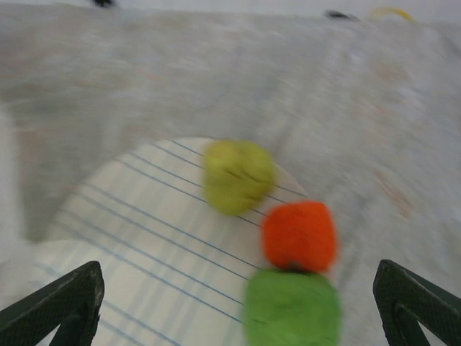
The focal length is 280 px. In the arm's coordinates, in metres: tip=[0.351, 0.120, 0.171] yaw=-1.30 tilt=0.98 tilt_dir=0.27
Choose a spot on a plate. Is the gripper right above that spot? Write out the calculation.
Plate: at (145, 252)
Where the gripper would land: (238, 312)
Error right in the image ≈ -0.083 m
Error up in the image ≈ 0.048 m
Image right, in the arm's axes = (cos(yaw), sin(yaw)) = (cos(-1.30), sin(-1.30)) = (0.267, -0.964)
Image up, in the arm's axes = (-sin(yaw), cos(yaw)) = (0.964, 0.267)
Move = error right × image right + error up × image up = -0.083 × (0.267, -0.964) + 0.048 × (0.964, 0.267) = (0.024, 0.093) m
New position = tip + move = (0.351, 0.120) + (0.024, 0.093) = (0.375, 0.213) m
Distance to move = √(0.024² + 0.093²) = 0.096 m
Lined up (within 0.02 m)? 0.096 ≥ 0.02, so no
